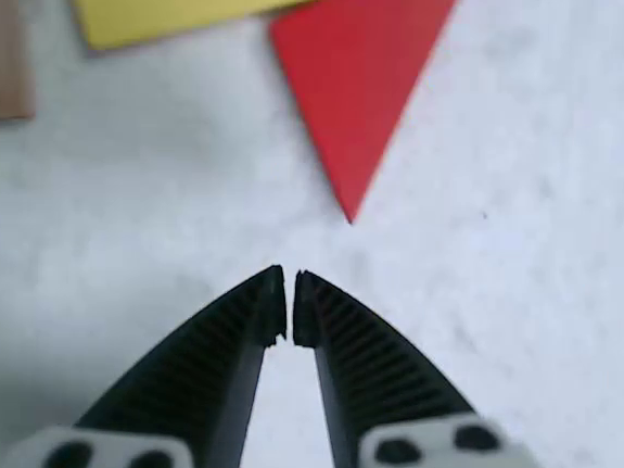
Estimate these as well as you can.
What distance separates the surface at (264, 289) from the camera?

11.8 centimeters

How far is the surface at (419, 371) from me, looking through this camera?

9.3 centimeters

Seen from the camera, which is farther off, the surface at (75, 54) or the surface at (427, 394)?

the surface at (75, 54)

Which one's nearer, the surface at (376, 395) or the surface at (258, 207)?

the surface at (376, 395)

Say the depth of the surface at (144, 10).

14.4 centimeters

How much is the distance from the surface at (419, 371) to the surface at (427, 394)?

0.6 centimeters

